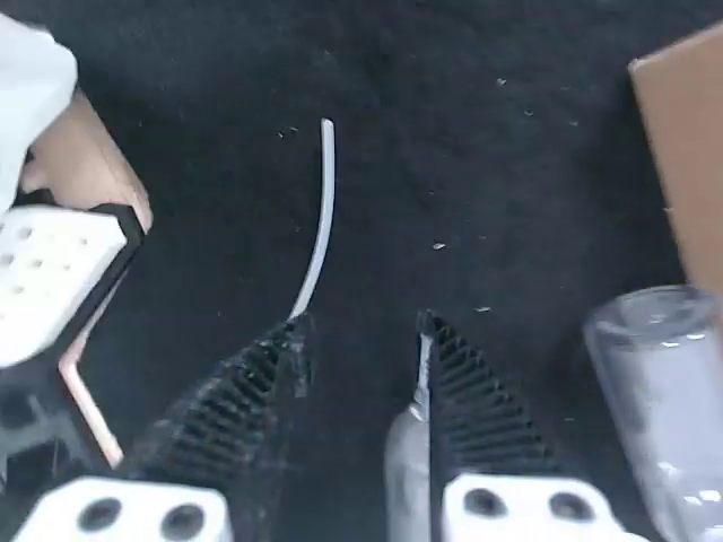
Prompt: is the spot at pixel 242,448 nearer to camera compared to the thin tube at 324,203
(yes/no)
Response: yes

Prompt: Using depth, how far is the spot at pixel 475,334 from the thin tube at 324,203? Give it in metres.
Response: 0.070 metres

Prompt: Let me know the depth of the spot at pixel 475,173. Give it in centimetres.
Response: 17.2 centimetres

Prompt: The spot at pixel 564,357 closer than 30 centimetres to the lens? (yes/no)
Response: yes

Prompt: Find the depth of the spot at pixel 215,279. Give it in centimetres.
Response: 17.7 centimetres

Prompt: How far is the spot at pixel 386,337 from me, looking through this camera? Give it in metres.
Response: 0.181 metres

